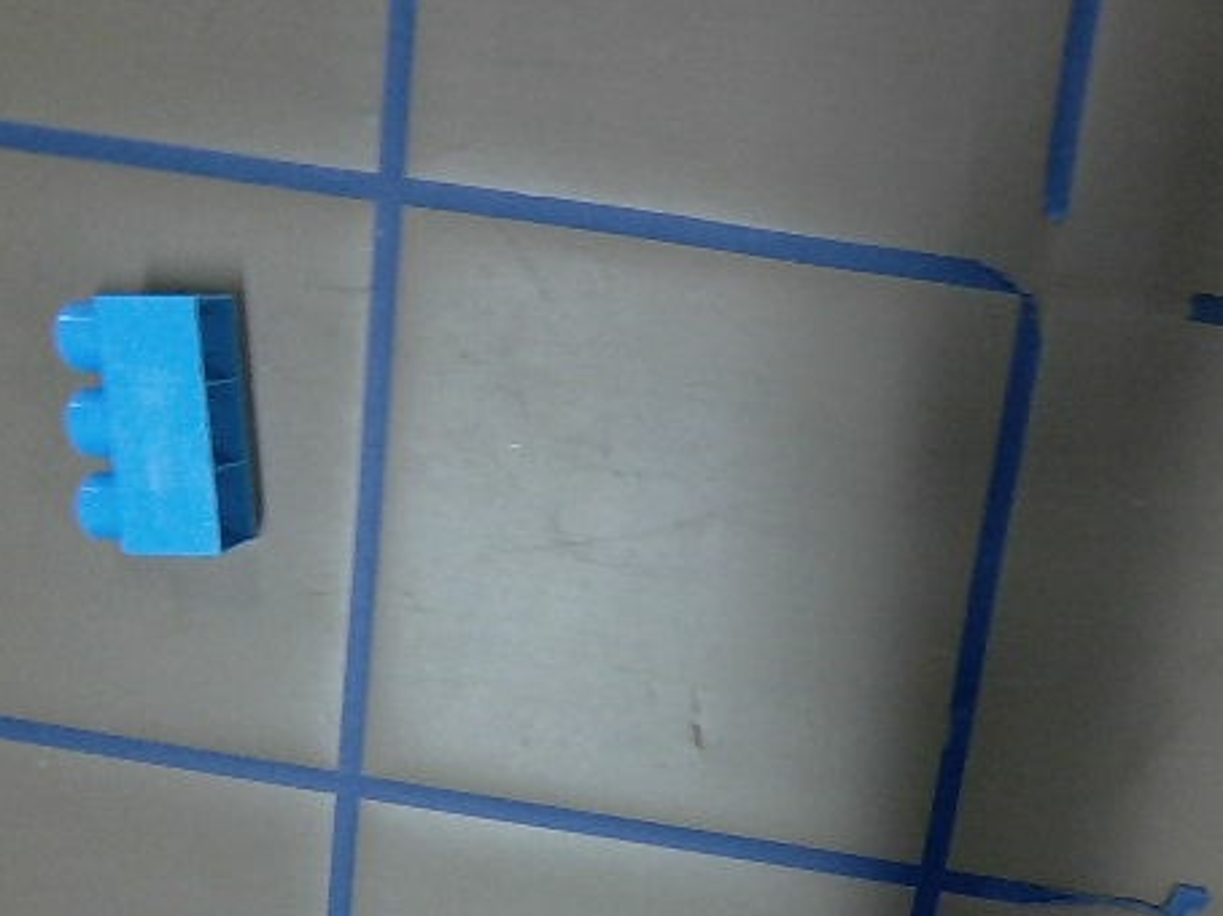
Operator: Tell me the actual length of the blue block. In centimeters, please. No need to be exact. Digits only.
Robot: 9
